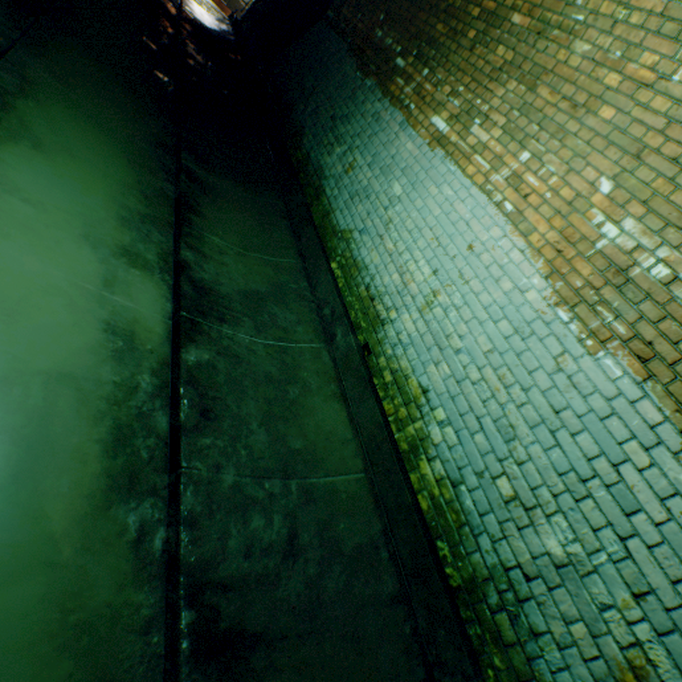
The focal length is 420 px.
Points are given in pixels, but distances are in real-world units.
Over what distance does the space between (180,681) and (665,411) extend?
265 centimetres

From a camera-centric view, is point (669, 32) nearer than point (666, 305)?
No

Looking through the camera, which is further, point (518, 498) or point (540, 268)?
point (540, 268)

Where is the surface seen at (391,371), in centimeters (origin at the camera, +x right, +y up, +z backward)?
(43, -24, -360)

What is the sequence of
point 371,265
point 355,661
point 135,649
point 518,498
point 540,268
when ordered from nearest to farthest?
point 135,649 < point 355,661 < point 518,498 < point 540,268 < point 371,265

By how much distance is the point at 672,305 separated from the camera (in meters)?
2.39

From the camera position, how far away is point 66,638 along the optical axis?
1.76 m

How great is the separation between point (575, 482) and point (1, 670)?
8.82 feet

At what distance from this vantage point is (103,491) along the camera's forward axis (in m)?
2.18

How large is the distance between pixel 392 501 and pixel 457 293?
65.8 inches

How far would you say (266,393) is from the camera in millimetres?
3309

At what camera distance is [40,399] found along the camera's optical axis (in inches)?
86.2

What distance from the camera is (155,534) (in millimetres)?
2253

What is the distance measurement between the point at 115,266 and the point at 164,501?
1.76 metres

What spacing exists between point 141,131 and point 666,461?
18.2 feet

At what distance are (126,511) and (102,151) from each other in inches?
131

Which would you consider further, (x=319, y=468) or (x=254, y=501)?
(x=319, y=468)

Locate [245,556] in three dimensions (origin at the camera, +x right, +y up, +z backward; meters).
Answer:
(-0.52, -1.17, -2.40)

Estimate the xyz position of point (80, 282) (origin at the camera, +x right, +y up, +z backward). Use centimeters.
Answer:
(-172, 39, -281)

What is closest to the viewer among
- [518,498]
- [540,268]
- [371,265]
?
[518,498]

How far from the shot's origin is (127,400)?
257 cm

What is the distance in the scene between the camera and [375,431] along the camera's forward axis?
11.0 feet

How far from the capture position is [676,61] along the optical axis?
2.59 m
